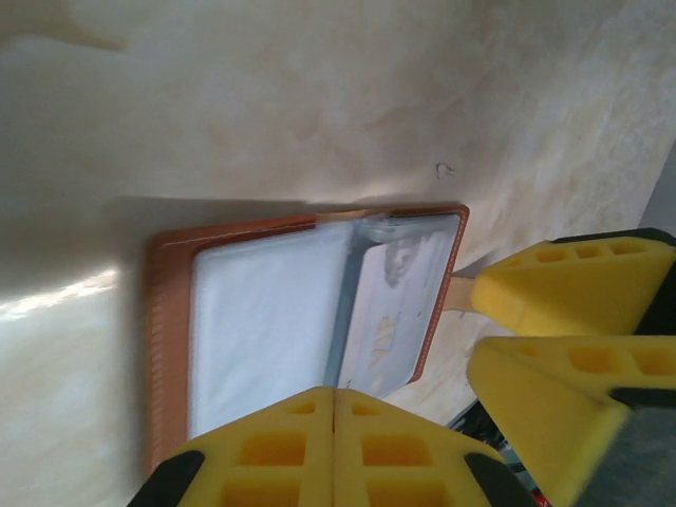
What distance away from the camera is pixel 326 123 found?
134 mm

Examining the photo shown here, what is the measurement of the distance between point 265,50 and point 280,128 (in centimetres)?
2.1

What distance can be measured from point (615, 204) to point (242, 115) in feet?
1.356

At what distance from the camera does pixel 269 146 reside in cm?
12.3

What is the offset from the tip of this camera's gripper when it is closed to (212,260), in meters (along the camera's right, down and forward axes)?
(-0.036, -0.033, 0.029)

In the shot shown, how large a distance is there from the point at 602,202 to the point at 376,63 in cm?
32.5

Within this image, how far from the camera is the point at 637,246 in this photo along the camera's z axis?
143 mm

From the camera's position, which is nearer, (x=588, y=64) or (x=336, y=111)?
(x=336, y=111)

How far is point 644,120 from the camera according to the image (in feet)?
1.171

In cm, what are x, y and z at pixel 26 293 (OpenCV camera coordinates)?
(-7.1, 0.8, 9.6)

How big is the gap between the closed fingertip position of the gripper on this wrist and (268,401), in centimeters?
7.1

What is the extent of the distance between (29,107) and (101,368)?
0.229ft

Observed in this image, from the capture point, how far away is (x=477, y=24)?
0.163 metres

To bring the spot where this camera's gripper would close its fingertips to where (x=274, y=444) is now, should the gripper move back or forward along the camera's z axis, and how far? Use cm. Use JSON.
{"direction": "back", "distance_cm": 2.2}

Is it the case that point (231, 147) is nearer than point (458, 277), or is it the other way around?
point (231, 147)

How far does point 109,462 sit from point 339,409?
9.5cm

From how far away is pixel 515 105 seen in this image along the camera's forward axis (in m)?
0.205

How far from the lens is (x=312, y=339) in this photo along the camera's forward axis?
0.519 ft

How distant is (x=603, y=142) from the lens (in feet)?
1.015

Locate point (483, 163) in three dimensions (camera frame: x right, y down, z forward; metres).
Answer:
(0.076, -0.047, 0.207)

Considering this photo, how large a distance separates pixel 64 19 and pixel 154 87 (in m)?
0.020

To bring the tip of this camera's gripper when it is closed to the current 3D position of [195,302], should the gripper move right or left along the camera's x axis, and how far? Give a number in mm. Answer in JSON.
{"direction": "left", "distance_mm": 42}

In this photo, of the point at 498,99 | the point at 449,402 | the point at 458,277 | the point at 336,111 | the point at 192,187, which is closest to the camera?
the point at 192,187

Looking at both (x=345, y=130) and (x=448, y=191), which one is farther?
(x=448, y=191)

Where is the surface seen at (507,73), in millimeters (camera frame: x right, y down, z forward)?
(81, -85, 190)

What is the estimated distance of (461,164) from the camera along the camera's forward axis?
19.4cm

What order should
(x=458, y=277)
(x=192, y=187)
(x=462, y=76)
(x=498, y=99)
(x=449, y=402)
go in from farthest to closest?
(x=449, y=402), (x=458, y=277), (x=498, y=99), (x=462, y=76), (x=192, y=187)
